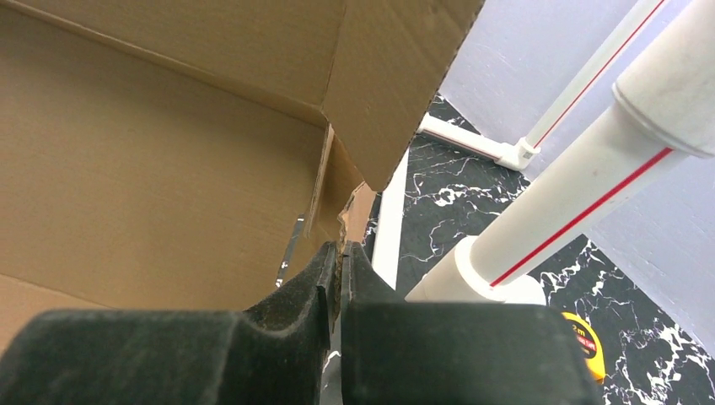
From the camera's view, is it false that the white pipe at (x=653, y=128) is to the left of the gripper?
Yes.
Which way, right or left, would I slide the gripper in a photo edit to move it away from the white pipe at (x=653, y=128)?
Left.
